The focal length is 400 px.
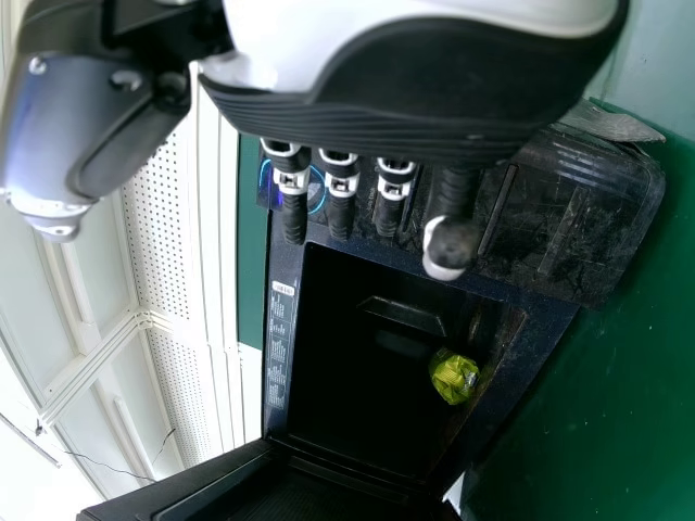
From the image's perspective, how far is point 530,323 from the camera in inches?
11.23

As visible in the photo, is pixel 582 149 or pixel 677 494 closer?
pixel 677 494

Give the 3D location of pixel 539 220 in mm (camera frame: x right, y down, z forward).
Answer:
(90, -19, 216)

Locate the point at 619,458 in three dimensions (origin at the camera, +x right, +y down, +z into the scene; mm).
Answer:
(143, 121, 196)

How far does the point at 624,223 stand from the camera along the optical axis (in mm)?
203

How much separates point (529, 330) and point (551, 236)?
0.099 metres

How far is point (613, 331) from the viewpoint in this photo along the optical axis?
0.790 feet

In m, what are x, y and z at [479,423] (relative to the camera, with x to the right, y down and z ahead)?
(0.097, 0.161, 0.359)

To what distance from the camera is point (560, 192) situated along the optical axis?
20.5cm

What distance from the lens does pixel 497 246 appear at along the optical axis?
0.756 ft

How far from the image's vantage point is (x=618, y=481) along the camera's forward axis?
0.189 metres

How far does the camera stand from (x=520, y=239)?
224 millimetres

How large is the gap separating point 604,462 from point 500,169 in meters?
0.191

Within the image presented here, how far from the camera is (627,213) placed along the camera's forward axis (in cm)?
20.0

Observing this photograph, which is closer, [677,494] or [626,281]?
[677,494]

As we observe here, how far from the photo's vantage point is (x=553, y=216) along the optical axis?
0.698ft

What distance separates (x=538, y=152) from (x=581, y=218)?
4.5 centimetres

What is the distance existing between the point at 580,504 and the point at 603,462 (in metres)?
0.037

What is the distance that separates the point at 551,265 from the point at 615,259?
0.128 feet

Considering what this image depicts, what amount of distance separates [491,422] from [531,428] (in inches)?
1.51

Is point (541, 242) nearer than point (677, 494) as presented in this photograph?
No
